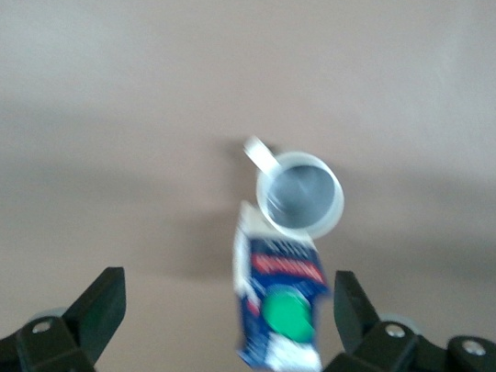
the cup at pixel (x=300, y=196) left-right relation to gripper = Right
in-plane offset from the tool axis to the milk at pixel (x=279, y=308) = Right 0.032 meters and down 0.074 meters
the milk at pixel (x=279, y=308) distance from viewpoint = 0.291 meters
